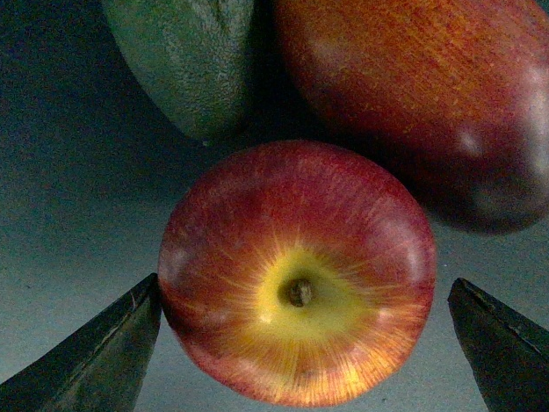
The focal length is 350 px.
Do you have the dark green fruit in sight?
yes

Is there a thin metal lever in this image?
no

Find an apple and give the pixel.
<299, 272>

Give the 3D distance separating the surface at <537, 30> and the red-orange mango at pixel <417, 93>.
0.033m

